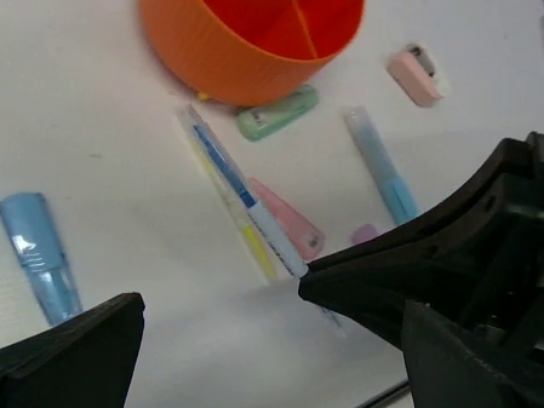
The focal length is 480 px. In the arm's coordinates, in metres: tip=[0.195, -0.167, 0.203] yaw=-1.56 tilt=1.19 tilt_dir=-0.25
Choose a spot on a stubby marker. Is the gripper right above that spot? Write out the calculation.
Stubby marker: at (36, 257)
Where the gripper would land: (117, 336)
Offset right in the picture ≈ -0.054 m
Offset up in the picture ≈ 0.044 m
Picture right, in the arm's axes = (cos(yaw), sin(yaw)) = (cos(-1.56), sin(-1.56)) = (0.011, -1.000)
Picture up, in the arm's axes = (-sin(yaw), cos(yaw)) = (1.000, 0.011)
Move = offset right · picture right + offset up · picture up = -0.054 · (0.011, -1.000) + 0.044 · (1.000, 0.011) = (0.043, 0.054) m
New position = tip + move = (0.195, -0.167) + (0.043, 0.054) = (0.238, -0.113) m
Length of the move = √(0.043² + 0.054²) = 0.069 m
Lined up (within 0.02 m)? 0.069 ≥ 0.02, so no
